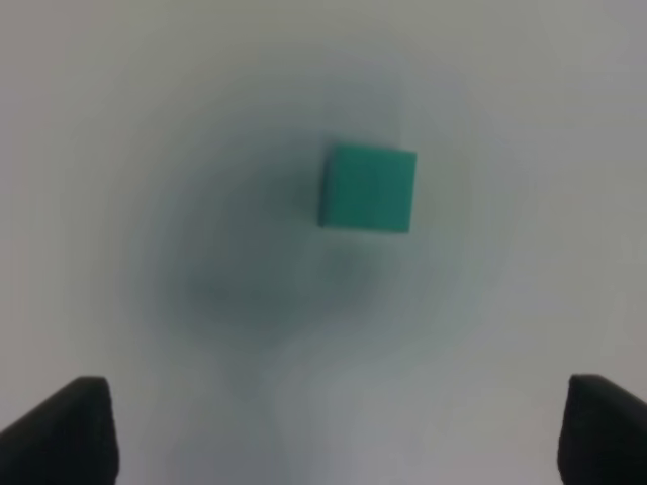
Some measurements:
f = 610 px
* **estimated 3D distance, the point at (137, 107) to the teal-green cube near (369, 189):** 14 centimetres
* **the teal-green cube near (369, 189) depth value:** 30 centimetres
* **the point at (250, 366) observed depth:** 33 centimetres
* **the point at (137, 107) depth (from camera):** 34 centimetres
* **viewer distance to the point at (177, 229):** 33 centimetres
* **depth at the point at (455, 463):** 34 centimetres
